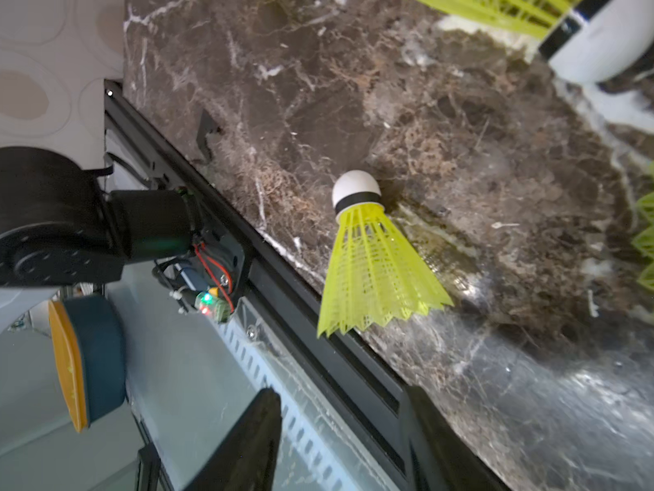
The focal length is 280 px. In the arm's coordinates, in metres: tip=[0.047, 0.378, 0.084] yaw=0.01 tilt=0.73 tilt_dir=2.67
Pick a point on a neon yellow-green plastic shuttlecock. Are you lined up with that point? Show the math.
Neon yellow-green plastic shuttlecock: at (531, 17)
Where the gripper would land if it went straight down: (425, 326)
Error right in the picture ~ 0.037 m
Error up in the picture ~ 0.130 m
Picture right, in the arm's axes = (cos(yaw), sin(yaw)) = (cos(0.01), sin(0.01)) = (1.000, 0.010)
Picture up, in the arm's axes = (-sin(yaw), cos(yaw)) = (-0.010, 1.000)
Move = error right * picture right + error up * picture up = 0.037 * (1.000, 0.010) + 0.130 * (-0.010, 1.000) = (0.036, 0.130) m
New position = tip + move = (0.047, 0.378) + (0.036, 0.130) = (0.083, 0.508) m
Distance to move = sqrt(0.036**2 + 0.130**2) = 0.135 m
Lined up (within 0.02 m)? 0.135 >= 0.02, so no
